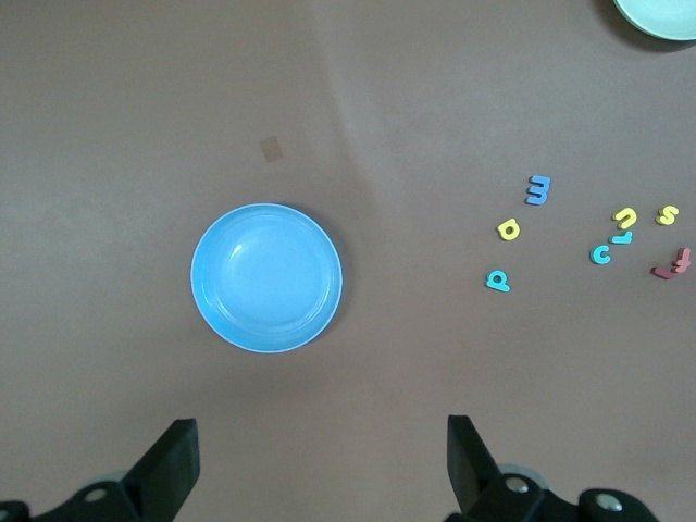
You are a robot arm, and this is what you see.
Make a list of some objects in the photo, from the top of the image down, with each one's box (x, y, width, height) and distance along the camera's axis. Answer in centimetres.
- blue plastic letter: [525, 175, 26, 31]; 54.7 cm
- blue plate: [191, 203, 152, 149]; 56.8 cm
- yellow plastic letter: [656, 206, 23, 20]; 54.6 cm
- yellow plastic letter: [612, 208, 25, 21]; 54.9 cm
- yellow plastic letter: [497, 219, 24, 22]; 55.8 cm
- blue plastic letter: [609, 231, 24, 14]; 55.2 cm
- blue plastic letter: [591, 245, 20, 19]; 55.7 cm
- blue plastic letter: [485, 270, 25, 23]; 56.8 cm

